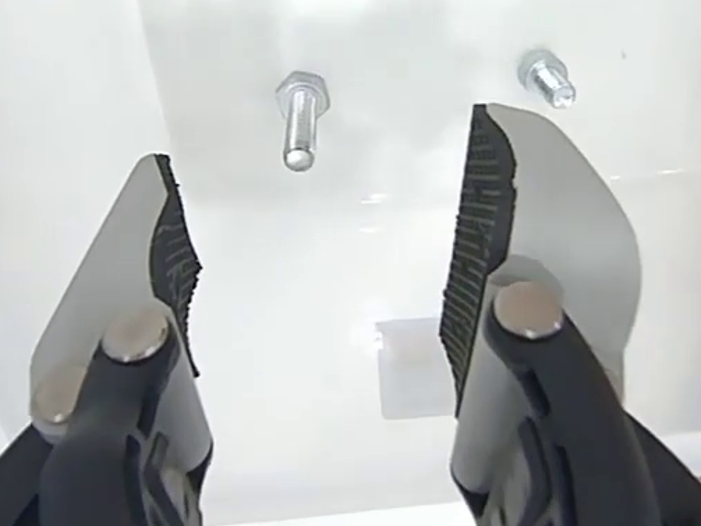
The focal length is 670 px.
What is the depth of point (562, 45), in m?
0.191
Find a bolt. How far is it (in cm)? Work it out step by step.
Position in the image: (301, 98)
Edge pixels: (300, 71), (310, 166)
Span in the image = sqrt((310 - 300)^2 + (166 - 71)^2) = 96 px
Real span: about 2.8 cm
Distance from the camera = focal length * real span / span in the image = 670 * 2.8 / 96 = 19.5 cm
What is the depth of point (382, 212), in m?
0.217
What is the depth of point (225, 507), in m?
0.130
